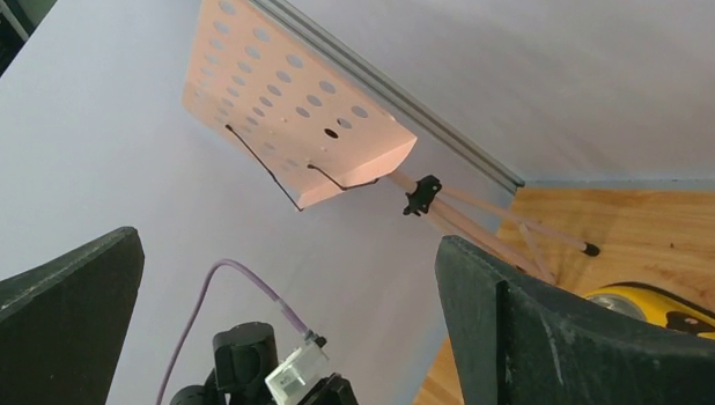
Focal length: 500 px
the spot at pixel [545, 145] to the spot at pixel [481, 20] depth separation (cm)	23.4
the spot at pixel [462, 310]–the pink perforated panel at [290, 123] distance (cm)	53.3
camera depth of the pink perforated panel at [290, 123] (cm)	63.3
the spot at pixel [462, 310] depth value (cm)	12.8
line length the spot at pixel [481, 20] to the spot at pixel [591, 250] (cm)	42.4
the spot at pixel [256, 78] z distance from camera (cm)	57.7
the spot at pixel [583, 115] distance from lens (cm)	77.9
